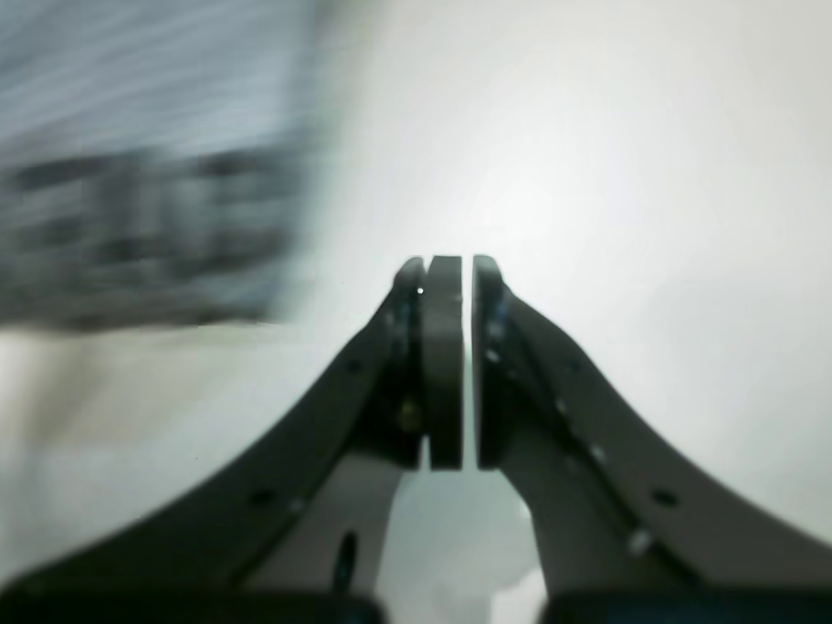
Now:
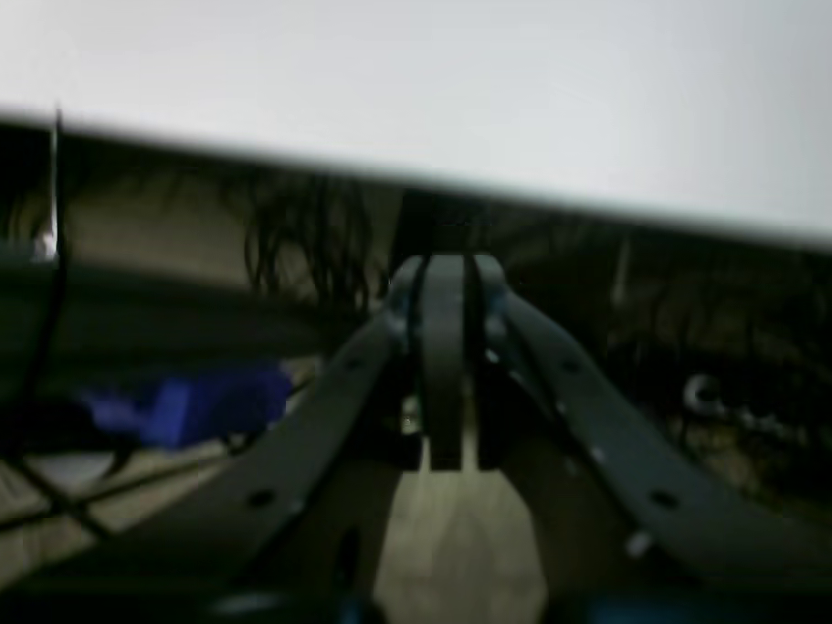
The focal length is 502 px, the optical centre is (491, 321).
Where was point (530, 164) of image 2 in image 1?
out of view
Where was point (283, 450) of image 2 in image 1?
on the gripper
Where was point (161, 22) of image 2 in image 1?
out of view
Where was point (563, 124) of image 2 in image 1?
out of view
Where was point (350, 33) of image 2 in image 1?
out of view
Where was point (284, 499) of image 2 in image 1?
on the gripper
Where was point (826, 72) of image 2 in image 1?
out of view
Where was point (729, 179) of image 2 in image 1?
out of view
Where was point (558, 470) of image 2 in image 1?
on the gripper
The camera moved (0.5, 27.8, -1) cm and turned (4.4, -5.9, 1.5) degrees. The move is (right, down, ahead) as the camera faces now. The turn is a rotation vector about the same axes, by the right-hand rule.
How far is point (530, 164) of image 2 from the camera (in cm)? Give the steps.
Match in image 1: out of view, so can't triangulate
Depth by eye ≈ 17.9 cm
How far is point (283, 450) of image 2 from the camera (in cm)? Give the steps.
Match in image 1: it moves with the camera, so can't triangulate
Depth by eye ≈ 6.5 cm
